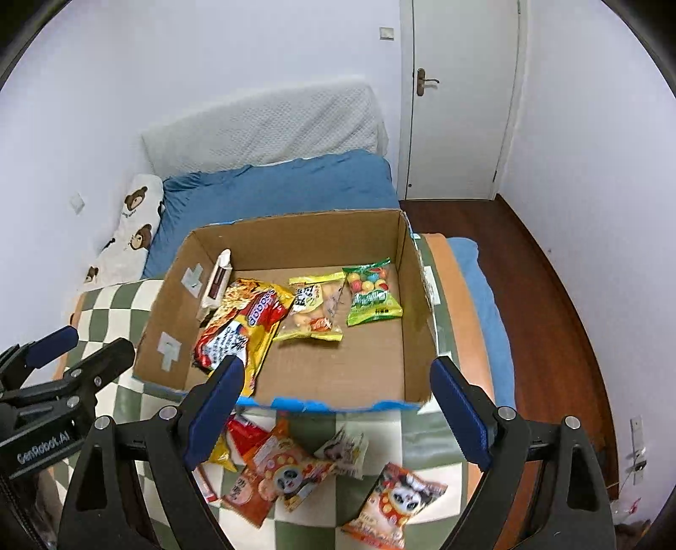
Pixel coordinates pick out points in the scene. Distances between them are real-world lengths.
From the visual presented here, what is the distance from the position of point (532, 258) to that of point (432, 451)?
153.4cm

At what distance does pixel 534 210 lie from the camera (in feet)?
3.976

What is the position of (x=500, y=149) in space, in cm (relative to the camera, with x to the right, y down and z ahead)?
(103.3, -85.2, 123.8)

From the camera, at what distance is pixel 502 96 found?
947 mm

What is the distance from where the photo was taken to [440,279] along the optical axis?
1.177 feet

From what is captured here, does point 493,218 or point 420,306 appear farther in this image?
point 493,218

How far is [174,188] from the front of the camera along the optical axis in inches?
47.70

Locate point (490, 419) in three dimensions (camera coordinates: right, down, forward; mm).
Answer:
(49, 42, 65)

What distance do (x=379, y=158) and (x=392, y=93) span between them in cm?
37.3

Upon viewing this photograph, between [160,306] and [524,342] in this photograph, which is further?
[524,342]

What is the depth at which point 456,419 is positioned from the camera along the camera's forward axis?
0.261ft

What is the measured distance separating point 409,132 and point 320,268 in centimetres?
123.6

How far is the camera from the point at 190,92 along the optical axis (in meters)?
0.944

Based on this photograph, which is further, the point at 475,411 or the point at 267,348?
the point at 267,348

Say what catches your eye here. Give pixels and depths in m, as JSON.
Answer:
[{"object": "white-brown packet", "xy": [220, 284], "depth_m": 0.350}, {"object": "green candy bag", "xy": [372, 296], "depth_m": 0.329}, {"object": "white door", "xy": [456, 106], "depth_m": 1.059}, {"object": "open cardboard box", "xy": [416, 305], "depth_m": 0.269}, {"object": "yellow snack bag", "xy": [315, 311], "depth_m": 0.323}, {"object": "red-yellow noodle pack", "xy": [243, 330], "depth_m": 0.308}]

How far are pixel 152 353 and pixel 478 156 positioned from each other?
5.749ft

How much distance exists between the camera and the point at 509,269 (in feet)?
4.029

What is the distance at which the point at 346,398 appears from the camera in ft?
0.918
